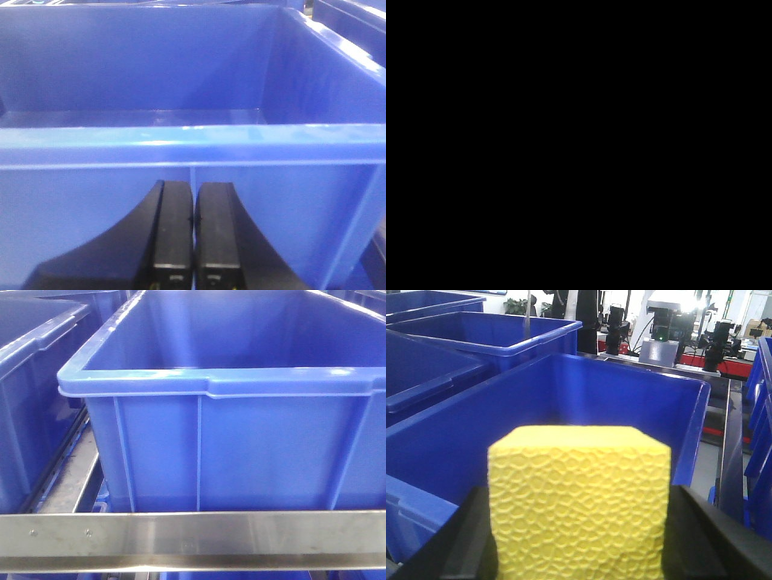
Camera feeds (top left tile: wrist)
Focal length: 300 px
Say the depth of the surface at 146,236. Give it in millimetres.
80
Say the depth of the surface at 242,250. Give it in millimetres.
80
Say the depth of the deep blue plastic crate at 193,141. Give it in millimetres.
142
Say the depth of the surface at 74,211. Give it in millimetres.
185
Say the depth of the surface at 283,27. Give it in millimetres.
415
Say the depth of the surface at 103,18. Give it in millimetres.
431
